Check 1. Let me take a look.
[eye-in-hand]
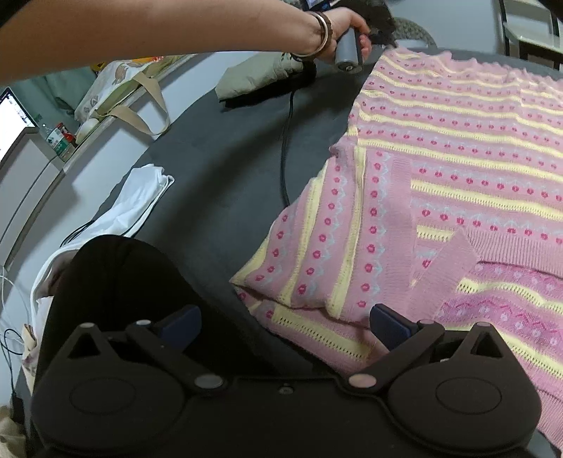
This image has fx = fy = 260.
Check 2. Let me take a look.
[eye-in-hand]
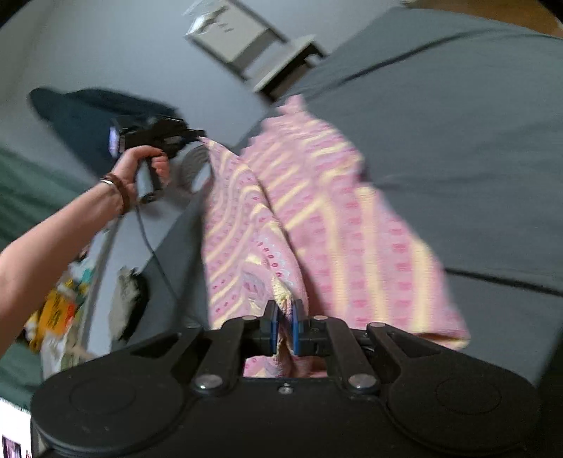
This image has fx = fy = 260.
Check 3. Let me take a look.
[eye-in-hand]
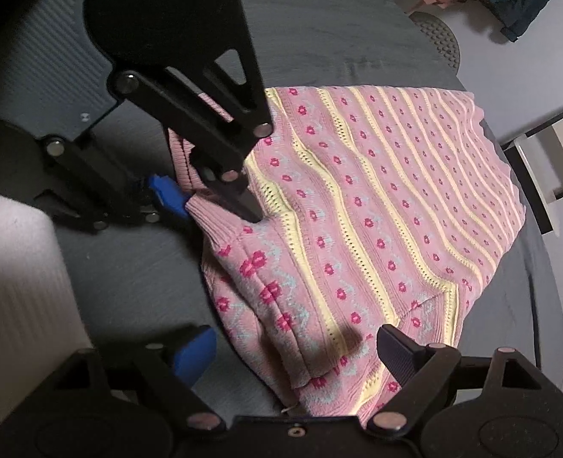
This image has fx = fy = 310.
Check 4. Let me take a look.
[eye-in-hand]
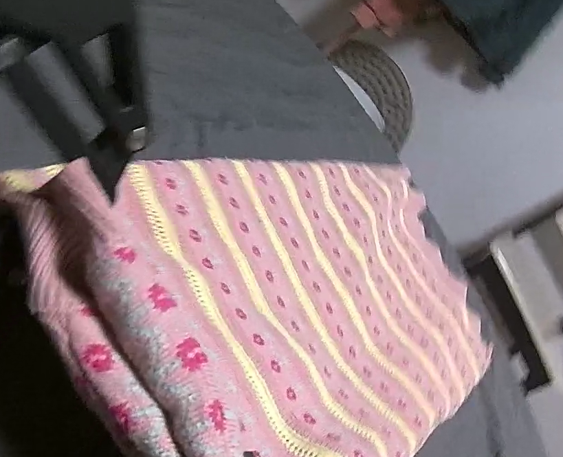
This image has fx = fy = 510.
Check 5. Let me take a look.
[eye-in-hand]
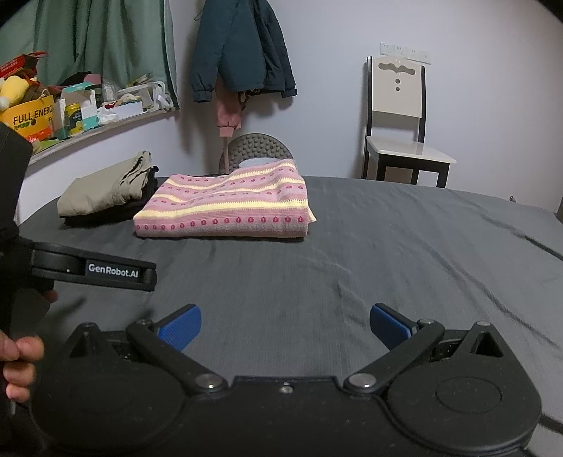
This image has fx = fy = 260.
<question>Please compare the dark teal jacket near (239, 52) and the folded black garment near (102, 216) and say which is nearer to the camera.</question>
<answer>That's the folded black garment.</answer>
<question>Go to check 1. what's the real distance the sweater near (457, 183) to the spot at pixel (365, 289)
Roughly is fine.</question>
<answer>The distance is about 13 centimeters.</answer>
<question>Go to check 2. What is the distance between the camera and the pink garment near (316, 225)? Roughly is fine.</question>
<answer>Maybe 28 centimeters.</answer>
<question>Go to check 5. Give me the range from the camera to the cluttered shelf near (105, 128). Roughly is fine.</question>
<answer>About 67 centimeters.</answer>
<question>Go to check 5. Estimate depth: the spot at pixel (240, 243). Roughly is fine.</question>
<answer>33 centimeters, roughly.</answer>
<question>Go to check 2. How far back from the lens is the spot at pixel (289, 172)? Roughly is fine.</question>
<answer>Roughly 37 centimeters.</answer>
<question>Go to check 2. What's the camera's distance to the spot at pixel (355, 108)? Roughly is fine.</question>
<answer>34 centimeters, roughly.</answer>
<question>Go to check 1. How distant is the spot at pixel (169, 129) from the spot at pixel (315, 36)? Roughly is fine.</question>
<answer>Roughly 54 centimeters.</answer>
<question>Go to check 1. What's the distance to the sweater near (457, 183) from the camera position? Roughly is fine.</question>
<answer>The depth is 20 centimeters.</answer>
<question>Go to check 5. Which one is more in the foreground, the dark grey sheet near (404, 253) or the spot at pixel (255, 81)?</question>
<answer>The dark grey sheet near (404, 253) sits closer.</answer>
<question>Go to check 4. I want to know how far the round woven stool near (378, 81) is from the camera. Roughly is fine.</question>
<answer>It's 169 centimeters away.</answer>
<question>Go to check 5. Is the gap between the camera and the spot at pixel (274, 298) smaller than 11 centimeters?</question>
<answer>No</answer>
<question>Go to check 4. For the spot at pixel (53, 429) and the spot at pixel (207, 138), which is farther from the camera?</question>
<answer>The more distant is the spot at pixel (207, 138).</answer>
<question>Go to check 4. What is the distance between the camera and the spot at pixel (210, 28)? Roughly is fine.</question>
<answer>51 centimeters, roughly.</answer>
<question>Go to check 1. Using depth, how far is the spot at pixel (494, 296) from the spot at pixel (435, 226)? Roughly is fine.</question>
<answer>I get 8 centimeters.</answer>
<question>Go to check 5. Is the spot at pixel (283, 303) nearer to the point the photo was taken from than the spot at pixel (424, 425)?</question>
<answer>No</answer>
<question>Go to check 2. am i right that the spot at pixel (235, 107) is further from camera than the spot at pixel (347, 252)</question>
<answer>Yes</answer>
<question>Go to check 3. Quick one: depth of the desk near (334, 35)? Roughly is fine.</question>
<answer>The desk near (334, 35) sits about 33 centimeters away.</answer>
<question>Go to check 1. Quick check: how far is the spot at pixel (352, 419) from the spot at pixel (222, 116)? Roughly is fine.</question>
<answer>About 58 centimeters.</answer>
